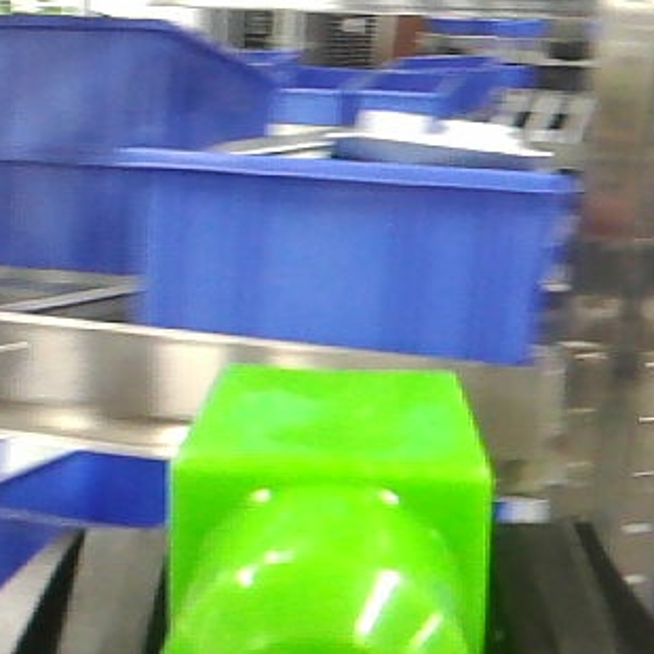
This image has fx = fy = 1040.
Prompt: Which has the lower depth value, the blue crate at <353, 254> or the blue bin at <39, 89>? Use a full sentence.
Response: Of the blue crate at <353, 254> and the blue bin at <39, 89>, the shallower in depth is the blue crate.

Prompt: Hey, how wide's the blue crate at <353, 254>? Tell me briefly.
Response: Width-wise, the blue crate at <353, 254> comes in at 15.5 cm.

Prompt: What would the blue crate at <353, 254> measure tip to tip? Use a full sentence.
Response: The longest visible dimension of the blue crate at <353, 254> is 33.9 cm.

